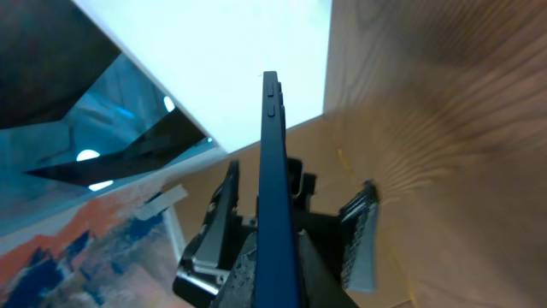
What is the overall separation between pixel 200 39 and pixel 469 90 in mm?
389

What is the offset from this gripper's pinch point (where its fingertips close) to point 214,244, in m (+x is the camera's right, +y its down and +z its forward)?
(-0.039, 0.028, 0.094)

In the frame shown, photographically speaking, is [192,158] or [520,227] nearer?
[520,227]

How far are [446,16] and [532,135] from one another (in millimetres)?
129

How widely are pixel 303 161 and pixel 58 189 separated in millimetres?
776

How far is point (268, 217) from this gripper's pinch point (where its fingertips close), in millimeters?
24

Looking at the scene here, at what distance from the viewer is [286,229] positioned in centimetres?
7.4

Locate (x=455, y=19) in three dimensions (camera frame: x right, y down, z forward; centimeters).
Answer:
(16.8, -12.2, 25.1)

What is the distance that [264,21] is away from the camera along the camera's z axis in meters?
0.474

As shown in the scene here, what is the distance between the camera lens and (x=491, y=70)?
23.5 cm

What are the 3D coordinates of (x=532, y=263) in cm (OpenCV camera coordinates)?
(26.7, 11.3, 28.2)

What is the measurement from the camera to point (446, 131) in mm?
328

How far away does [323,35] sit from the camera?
0.564 m

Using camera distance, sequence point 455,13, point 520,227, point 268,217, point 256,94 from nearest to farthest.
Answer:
point 268,217
point 455,13
point 520,227
point 256,94

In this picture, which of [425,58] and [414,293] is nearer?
[425,58]

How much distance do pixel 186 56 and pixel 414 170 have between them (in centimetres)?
43.3

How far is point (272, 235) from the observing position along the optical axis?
0.239 feet

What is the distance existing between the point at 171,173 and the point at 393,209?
0.691m

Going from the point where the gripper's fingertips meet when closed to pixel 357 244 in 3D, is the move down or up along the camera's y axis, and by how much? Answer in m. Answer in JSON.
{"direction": "down", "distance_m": 0.027}

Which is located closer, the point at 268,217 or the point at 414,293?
the point at 268,217

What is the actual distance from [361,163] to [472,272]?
35.9cm

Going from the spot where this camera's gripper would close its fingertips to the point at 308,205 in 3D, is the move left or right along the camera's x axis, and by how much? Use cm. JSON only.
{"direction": "right", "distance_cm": 3.7}

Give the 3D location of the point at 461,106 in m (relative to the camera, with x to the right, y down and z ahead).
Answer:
(0.199, -0.048, 0.287)

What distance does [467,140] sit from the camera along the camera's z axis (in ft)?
0.980

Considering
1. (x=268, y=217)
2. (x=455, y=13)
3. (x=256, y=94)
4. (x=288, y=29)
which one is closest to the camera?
(x=268, y=217)

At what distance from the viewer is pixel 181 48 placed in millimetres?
466

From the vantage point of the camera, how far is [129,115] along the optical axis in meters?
0.657
